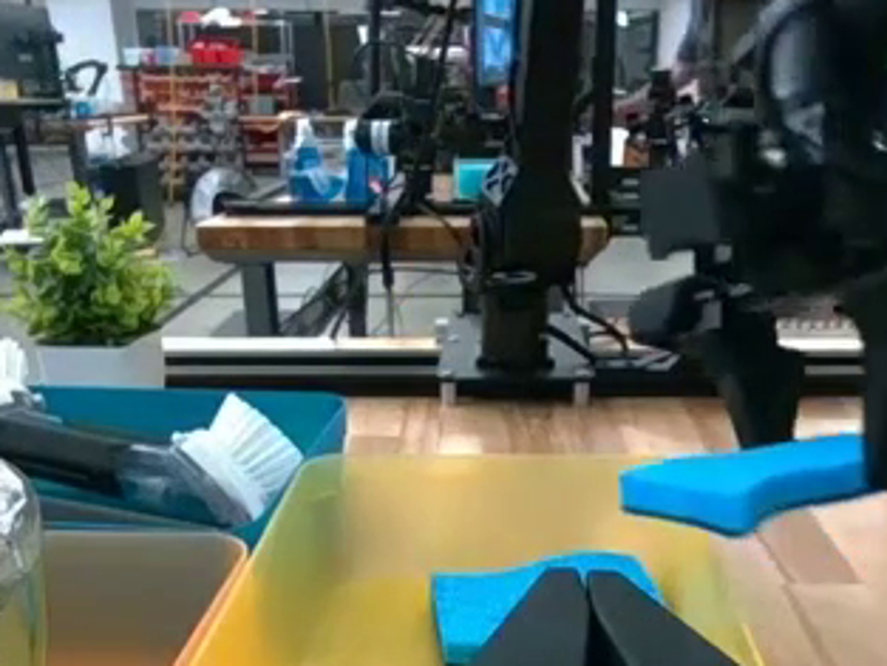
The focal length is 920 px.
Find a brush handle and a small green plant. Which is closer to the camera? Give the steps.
Brush handle: pixel (60, 454), depth ≈ 50.1 cm
Small green plant: pixel (92, 298), depth ≈ 70.0 cm
Comparison: 50.1 < 70.0
Closer to the camera: brush handle
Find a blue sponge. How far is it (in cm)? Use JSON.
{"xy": [715, 491], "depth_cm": 33.3}
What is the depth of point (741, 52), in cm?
36.9
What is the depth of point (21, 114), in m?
4.018
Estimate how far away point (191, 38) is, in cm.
396.3
